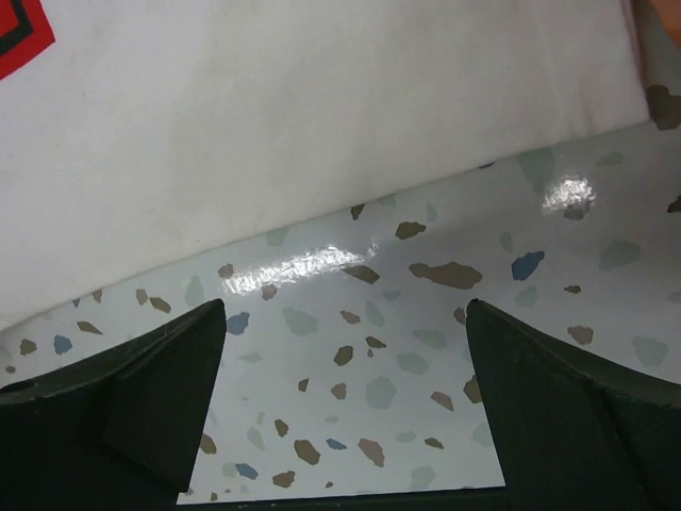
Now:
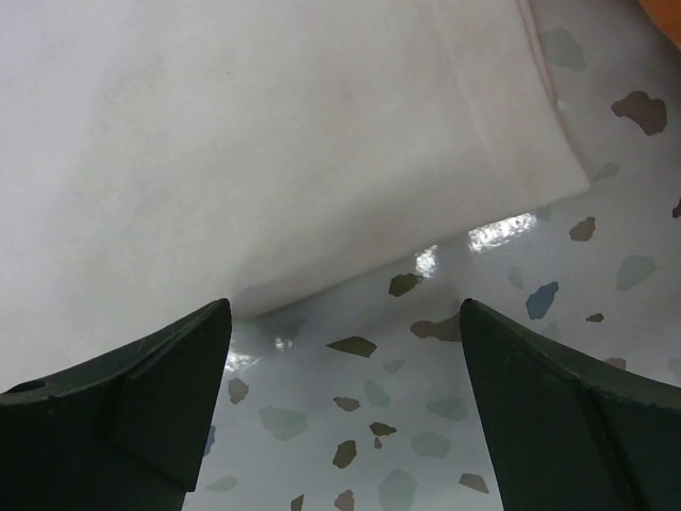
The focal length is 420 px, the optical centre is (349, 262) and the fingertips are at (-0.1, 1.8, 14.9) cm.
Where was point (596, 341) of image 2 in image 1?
[569, 309]
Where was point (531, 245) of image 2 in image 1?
[526, 215]
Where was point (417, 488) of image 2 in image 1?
[396, 394]
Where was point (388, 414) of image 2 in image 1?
[382, 332]
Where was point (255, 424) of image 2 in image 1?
[279, 318]
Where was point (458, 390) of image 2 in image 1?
[441, 325]
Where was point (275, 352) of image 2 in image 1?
[299, 266]
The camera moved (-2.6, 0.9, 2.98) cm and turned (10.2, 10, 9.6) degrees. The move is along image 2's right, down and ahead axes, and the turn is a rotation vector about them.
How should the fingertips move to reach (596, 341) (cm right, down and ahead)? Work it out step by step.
In image 1: (569, 309)
Lens distortion: small
Without the rotation = (569, 309) rotated by (-10.2, -10, -9.6) degrees = (498, 350)
Shift in x = 498 - 596 = -98 px
Pixels from centre = 498 - 349 = 149 px
Depth = (focal length * move right - pixels from centre * move ahead) / shift = (420 * (-2.6) - 149 * 2.98) / (-98) = (-1092 - 444.02) / (-98) = -1536.02 / (-98) = 15.7 cm
Right of the camera = (x - centre x) * depth / focal length = (596 - 349) * 15.7 / 420 = 9.2 cm
Down from the camera = (y - centre y) * depth / focal length = (341 - 262) * 15.7 / 420 = 3.0 cm
Offset = (right, down, depth) - fingertips = (9.2, 3.0, 15.7) - (-0.1, 1.8, 14.9) = (9.3, 1.2, 0.8) cm
Is that point where the fingertips would close? no
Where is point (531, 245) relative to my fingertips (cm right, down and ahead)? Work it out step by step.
In image 1: (526, 215)
Lens distortion: small
Without the rotation = (526, 215) rotated by (-10.2, -10, -9.6) degrees = (440, 269)
Shift in x = 440 - 531 = -91 px
Pixels from centre = 440 - 349 = 91 px
Depth = (focal length * move right - pixels from centre * move ahead) / shift = (420 * (-2.6) - 91 * 2.98) / (-91) = (-1092 - 271.18) / (-91) = -1363.18 / (-91) = 15.0 cm
Right of the camera = (x - centre x) * depth / focal length = (531 - 349) * 15.0 / 420 = 6.5 cm
Down from the camera = (y - centre y) * depth / focal length = (245 - 262) * 15.0 / 420 = -0.6 cm
Offset = (right, down, depth) - fingertips = (6.5, -0.6, 15.0) - (-0.1, 1.8, 14.9) = (6.6, -2.4, 0.1) cm
Is that point where the fingertips would close? no
